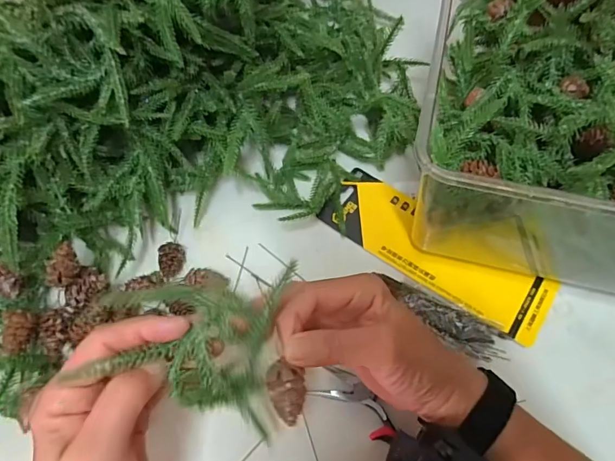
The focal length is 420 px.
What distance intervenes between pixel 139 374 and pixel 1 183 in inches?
8.57

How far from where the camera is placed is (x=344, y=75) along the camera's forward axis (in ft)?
1.591

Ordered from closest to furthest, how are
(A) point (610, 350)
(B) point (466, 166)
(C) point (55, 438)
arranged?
(C) point (55, 438) < (B) point (466, 166) < (A) point (610, 350)

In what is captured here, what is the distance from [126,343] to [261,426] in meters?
0.113

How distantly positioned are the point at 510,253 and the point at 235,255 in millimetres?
258

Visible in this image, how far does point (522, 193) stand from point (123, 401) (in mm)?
252

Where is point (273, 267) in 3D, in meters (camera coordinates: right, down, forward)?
(-0.032, 0.034, 0.395)

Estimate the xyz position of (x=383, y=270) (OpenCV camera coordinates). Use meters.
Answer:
(0.070, 0.037, 0.387)

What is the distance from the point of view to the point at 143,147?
38.1cm

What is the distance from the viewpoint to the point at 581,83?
36.0cm

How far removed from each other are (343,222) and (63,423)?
0.278 meters

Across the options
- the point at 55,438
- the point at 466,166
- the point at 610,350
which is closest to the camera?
the point at 55,438

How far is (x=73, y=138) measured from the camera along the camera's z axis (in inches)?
14.05

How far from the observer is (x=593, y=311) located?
365 mm

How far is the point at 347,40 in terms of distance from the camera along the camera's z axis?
0.473 m

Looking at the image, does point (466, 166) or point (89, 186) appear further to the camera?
point (89, 186)

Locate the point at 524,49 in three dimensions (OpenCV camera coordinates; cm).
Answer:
(19.5, -16.3, 37.9)

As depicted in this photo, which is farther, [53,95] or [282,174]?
[282,174]

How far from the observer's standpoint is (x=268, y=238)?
1.351ft

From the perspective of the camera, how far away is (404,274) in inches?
15.15

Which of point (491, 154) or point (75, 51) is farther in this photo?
point (75, 51)

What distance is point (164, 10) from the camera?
1.168ft

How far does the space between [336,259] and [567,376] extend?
0.695 ft
